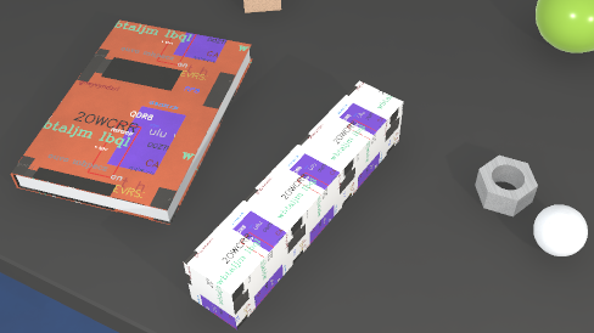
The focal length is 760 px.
Find out if the ball at pixel (560, 230) is farther than 20 centimeters from the camera
1. Yes
2. No
1.
Find out if the nut at pixel (510, 175) is farther than 40 centimeters from the camera
1. Yes
2. No
1.
Find out if the book at pixel (136, 122) is farther than 100 centimeters from the camera
1. Yes
2. No
2.
Find out if the surface at (317, 130) is farther than 90 centimeters from the camera
1. No
2. Yes
1.
Find out if the surface at (152, 113) is farther than 30 centimeters from the camera
1. Yes
2. No
1.
